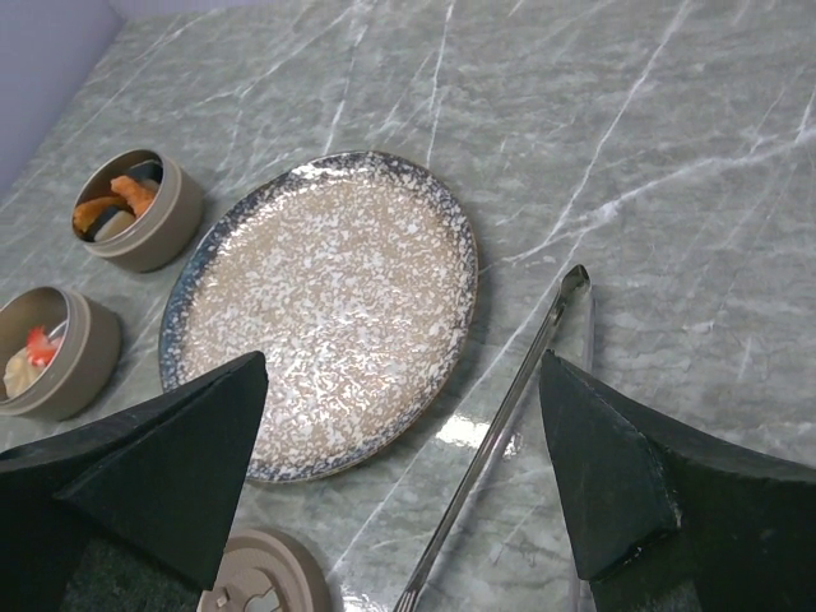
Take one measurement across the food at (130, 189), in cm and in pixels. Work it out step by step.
Real size ≈ 3.9 cm
Endpoints: (119, 176), (147, 207)
Apparent size = √((147 − 119)² + (207 − 176)²) = 42 px
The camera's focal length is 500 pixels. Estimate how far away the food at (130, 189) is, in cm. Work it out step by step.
Depth = focal length × real size ÷ apparent size = 500 × 3.9 ÷ 42 = 46.4 cm
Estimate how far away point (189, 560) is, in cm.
10.2
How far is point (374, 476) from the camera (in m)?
0.331
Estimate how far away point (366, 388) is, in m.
0.351
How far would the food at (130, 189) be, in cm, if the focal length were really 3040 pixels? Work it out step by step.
Depth = focal length × real size ÷ apparent size = 3040 × 3.9 ÷ 42 = 282.3 cm
